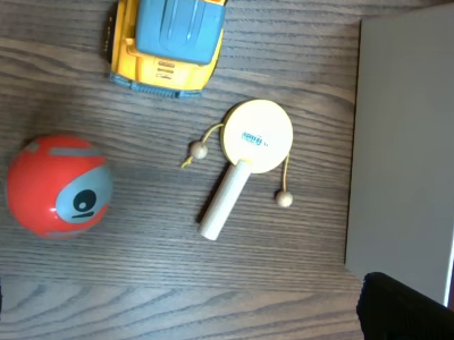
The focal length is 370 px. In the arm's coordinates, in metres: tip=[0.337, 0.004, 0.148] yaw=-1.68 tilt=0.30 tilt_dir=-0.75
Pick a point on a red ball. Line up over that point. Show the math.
Red ball: at (60, 179)
Spot straight below the gripper: (138, 154)
Gap right in the picture ≈ -0.042 m
Gap up in the picture ≈ 0.000 m
Picture right, in the arm's axes = (cos(yaw), sin(yaw)) = (cos(-1.68), sin(-1.68)) = (-0.109, -0.994)
Picture up, in the arm's axes = (-sin(yaw), cos(yaw)) = (0.994, -0.109)
Move = gap right × picture right + gap up × picture up = -0.042 × (-0.109, -0.994) + 0.000 × (0.994, -0.109) = (0.005, 0.042) m
New position = tip + move = (0.337, 0.004) + (0.005, 0.042) = (0.342, 0.046) m
Distance to move = √(0.005² + 0.042²) = 0.042 m
Lined up to begin with (within 0.02 m)? 0.042 ≥ 0.02, so no
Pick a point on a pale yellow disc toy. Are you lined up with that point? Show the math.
Pale yellow disc toy: at (257, 134)
Spot straight below the gripper: (138, 154)
Gap right in the picture ≈ 0.079 m
Gap up in the picture ≈ 0.014 m
Picture right, in the arm's axes = (cos(yaw), sin(yaw)) = (cos(-1.68), sin(-1.68)) = (-0.109, -0.994)
Picture up, in the arm's axes = (-sin(yaw), cos(yaw)) = (0.994, -0.109)
Move = gap right × picture right + gap up × picture up = 0.079 × (-0.109, -0.994) + 0.014 × (0.994, -0.109) = (0.005, -0.080) m
New position = tip + move = (0.337, 0.004) + (0.005, -0.080) = (0.342, -0.076) m
Distance to move = √(0.005² + (-0.080)²) = 0.080 m
Lined up (within 0.02 m)? 0.080 ≥ 0.02, so no
